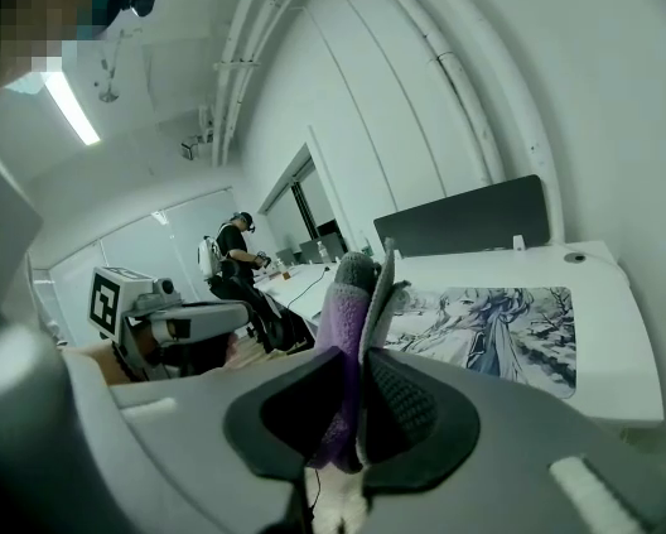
[request] Could you check if point (348,112) is closer to the camera than 2 m?
[reply] Yes.
[request] Where along the depth axis is point (292,341), counting from the camera?
[reply] 1.458 m.
[request] Distance of point (426,149) relative to point (342,356)?
[reply] 0.957 m.
